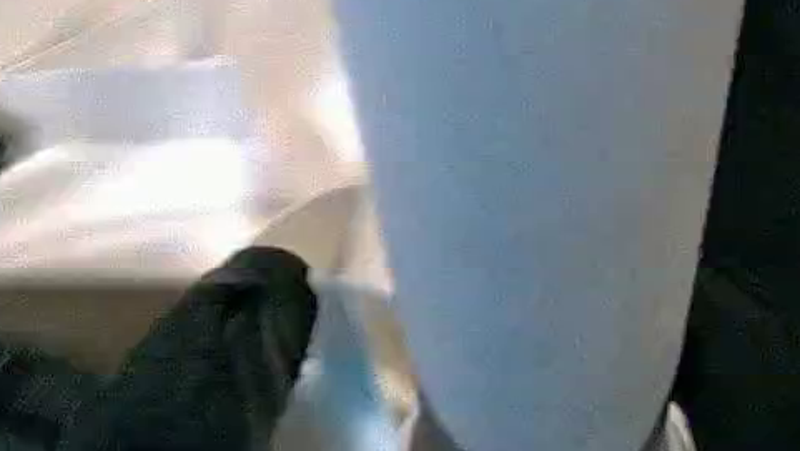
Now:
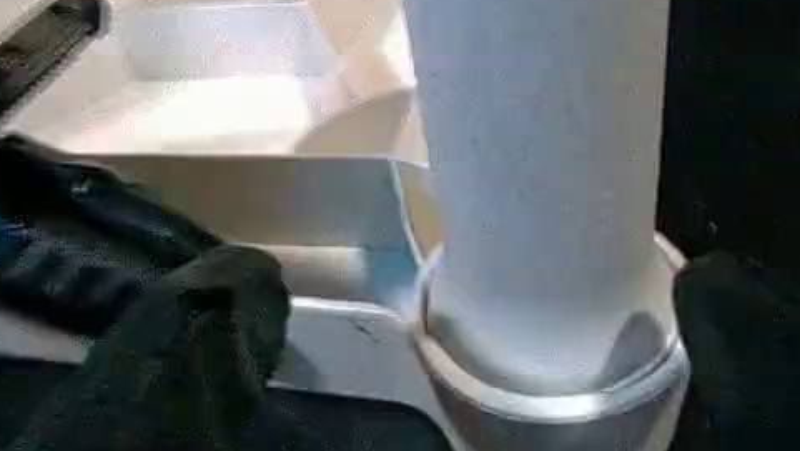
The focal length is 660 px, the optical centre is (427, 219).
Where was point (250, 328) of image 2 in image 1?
on the gripper
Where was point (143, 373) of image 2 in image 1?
on the gripper
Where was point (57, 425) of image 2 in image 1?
on the gripper
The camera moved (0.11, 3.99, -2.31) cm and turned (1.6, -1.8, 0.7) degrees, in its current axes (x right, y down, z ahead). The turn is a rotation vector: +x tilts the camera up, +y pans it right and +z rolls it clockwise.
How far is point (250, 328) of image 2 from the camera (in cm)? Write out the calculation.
Same point in image 1: it moves with the camera, so can't triangulate
Depth by eye ≈ 8.8 cm
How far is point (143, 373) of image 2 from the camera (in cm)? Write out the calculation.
Same point in image 1: it moves with the camera, so can't triangulate
Depth by eye ≈ 7.0 cm
